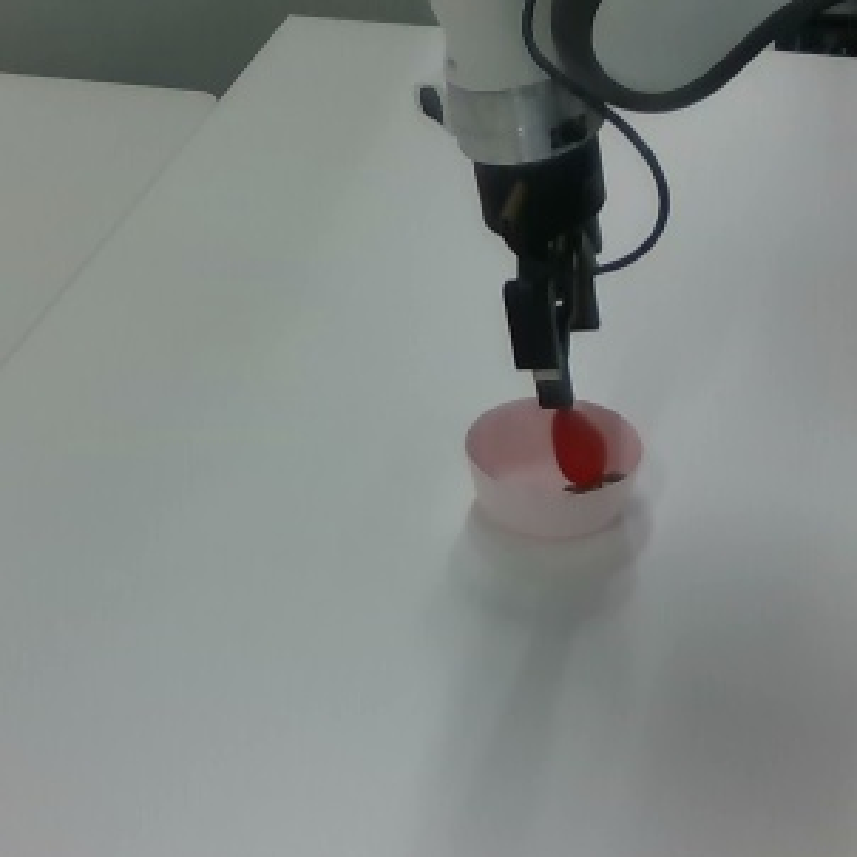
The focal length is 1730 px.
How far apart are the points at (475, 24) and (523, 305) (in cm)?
16.9
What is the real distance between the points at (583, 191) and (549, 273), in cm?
5.3
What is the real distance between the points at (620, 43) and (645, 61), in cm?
1.5
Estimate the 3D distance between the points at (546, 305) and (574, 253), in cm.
5.3
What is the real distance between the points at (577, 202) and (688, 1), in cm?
19.9
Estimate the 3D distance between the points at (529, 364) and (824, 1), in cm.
28.5
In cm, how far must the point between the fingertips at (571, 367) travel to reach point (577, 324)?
4.1
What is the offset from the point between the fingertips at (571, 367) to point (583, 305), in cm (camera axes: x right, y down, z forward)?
1.1, -4.2, 1.5
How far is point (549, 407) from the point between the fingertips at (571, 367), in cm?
5.3
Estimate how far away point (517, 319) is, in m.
1.032
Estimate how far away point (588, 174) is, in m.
1.017
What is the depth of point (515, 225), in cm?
103.1
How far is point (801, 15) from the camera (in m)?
0.838
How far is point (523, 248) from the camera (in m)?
1.037
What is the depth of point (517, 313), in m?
1.029
